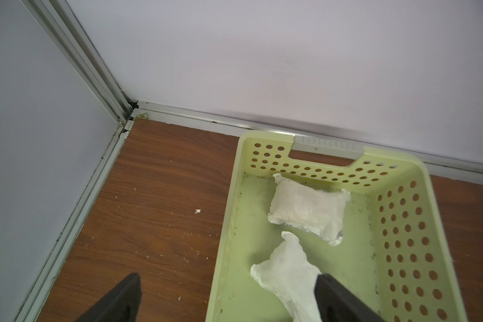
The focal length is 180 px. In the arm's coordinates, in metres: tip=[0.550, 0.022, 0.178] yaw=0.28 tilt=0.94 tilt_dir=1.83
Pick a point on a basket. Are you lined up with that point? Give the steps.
Basket: pixel (400, 223)
Spot straight below the gripper: (224, 273)
Error right in the image ≈ 0.213 m
Error up in the image ≈ 0.049 m
Image right, in the arm's axes = (cos(yaw), sin(yaw)) = (cos(0.28), sin(0.28)) = (0.961, 0.276)
Image up, in the arm's axes = (-sin(yaw), cos(yaw)) = (-0.276, 0.961)
Move = error right × image right + error up × image up = 0.213 × (0.961, 0.276) + 0.049 × (-0.276, 0.961) = (0.191, 0.106) m
Target = tip + move = (0.550, 0.022) + (0.191, 0.106) = (0.741, 0.128) m
Distance to move = √(0.191² + 0.106²) = 0.218 m
Lined up (within 0.02 m)? 0.218 ≥ 0.02, so no
